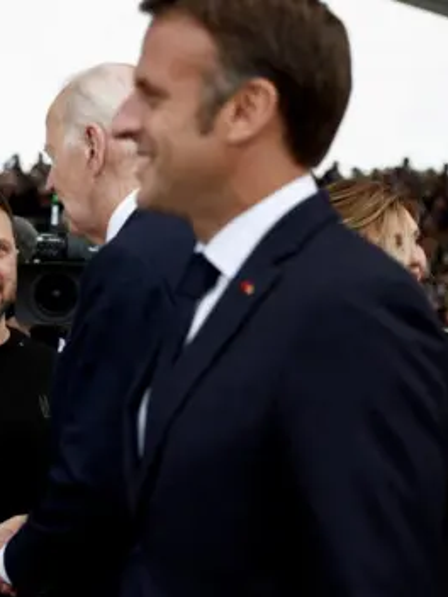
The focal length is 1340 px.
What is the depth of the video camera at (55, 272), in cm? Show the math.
Opposite edges: (54, 224), (54, 345)
Actual span ~ 32.5 cm
Span in pixels = 345 - 224 = 121 px
Distance from the camera = focal length * actual span / span in pixels = 1340 * 32.5 / 121 = 359.9 cm
